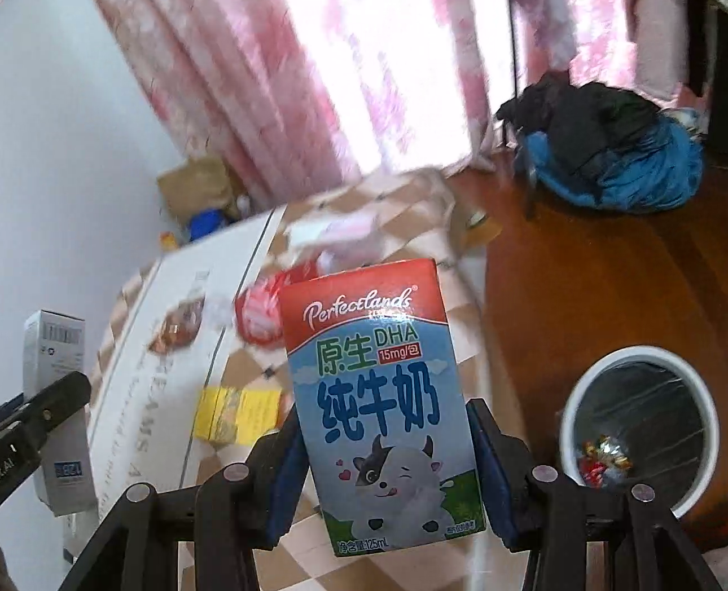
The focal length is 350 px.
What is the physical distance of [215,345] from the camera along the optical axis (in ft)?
1.220

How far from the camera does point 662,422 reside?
1.225ft

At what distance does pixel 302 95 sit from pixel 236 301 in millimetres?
770

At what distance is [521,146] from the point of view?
83.3 cm

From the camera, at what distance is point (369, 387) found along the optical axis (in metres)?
0.096

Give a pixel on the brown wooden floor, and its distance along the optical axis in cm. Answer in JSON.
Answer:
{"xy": [675, 272], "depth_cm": 64.6}

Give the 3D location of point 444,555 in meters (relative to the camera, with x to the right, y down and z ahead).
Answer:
(0.053, 0.179, 0.187)

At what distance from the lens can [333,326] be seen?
10.0 cm

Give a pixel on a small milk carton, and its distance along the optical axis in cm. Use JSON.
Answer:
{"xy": [384, 413], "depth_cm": 9.4}

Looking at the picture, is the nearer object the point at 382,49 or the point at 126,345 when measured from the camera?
the point at 126,345

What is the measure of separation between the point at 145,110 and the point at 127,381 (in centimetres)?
96.3

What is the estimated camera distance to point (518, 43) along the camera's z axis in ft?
2.354

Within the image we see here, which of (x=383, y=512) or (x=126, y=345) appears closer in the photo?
(x=383, y=512)

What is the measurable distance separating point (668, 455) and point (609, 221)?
2.281ft

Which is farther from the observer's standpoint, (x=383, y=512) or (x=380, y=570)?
(x=380, y=570)

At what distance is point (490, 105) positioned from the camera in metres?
0.882

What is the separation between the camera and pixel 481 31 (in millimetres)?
684

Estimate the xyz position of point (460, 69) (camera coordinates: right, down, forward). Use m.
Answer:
(0.249, -0.624, 0.779)

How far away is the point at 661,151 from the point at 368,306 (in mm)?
1015
